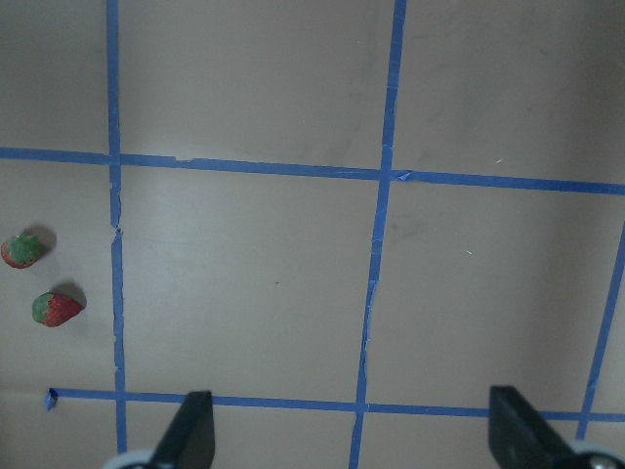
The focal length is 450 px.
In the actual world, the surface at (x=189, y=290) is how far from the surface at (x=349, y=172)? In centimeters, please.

I get 18.7 centimeters.

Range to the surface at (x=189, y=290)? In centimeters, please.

About 43.2 centimeters.

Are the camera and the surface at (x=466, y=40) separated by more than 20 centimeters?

Yes.

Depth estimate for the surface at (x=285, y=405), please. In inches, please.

Looks like 18.2 inches.

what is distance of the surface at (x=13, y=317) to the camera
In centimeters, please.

43.5 centimeters.

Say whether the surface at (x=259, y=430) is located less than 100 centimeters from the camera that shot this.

Yes.

